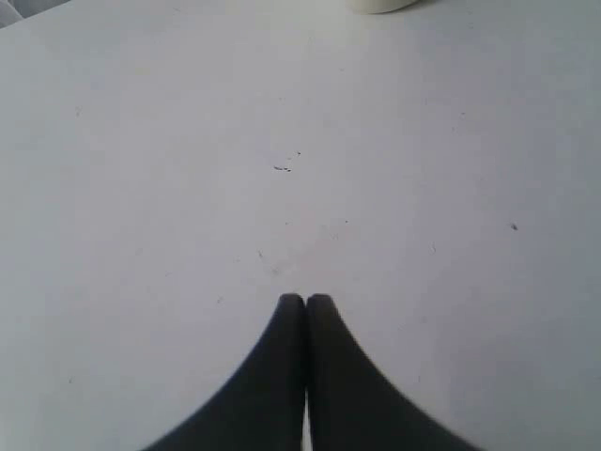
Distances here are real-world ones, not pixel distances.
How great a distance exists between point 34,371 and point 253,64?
285mm

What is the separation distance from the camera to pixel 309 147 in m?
0.32

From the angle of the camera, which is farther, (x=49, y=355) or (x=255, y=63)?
(x=255, y=63)

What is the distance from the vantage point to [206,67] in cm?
43.0

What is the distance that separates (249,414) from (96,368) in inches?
8.54

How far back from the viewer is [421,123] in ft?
0.99

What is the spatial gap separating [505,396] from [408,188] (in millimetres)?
122

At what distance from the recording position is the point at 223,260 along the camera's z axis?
0.900 ft

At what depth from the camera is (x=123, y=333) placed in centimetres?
26.1

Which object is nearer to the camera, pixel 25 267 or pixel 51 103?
pixel 25 267

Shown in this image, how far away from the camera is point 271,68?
1.306ft

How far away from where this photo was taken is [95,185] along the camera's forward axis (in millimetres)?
357

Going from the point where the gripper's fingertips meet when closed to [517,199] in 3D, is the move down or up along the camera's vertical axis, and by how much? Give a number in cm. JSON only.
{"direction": "up", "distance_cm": 3.4}

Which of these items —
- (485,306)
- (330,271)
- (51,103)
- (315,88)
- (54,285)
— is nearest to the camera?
(485,306)

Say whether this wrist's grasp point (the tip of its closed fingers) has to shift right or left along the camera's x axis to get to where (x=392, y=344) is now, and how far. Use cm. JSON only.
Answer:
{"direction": "right", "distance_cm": 4.1}

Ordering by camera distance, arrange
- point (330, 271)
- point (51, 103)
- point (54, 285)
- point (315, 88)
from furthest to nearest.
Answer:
point (51, 103) → point (315, 88) → point (54, 285) → point (330, 271)

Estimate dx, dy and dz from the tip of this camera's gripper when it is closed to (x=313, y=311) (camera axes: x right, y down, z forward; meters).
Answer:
(0.002, -0.008, -0.016)

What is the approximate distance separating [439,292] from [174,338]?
139mm

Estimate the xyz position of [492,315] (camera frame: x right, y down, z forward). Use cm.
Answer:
(8.6, 4.9, 20.7)

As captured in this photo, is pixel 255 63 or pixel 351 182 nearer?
pixel 351 182

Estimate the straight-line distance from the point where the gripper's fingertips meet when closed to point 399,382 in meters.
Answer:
0.10

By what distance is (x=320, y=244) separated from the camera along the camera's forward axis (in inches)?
10.29

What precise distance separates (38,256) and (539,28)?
38.7 cm

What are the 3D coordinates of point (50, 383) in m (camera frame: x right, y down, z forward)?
(-0.134, 0.097, 0.252)

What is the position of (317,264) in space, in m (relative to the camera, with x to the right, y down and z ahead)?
(0.010, 0.033, 0.253)

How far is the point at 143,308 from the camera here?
0.27 m

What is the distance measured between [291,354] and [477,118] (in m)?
0.25
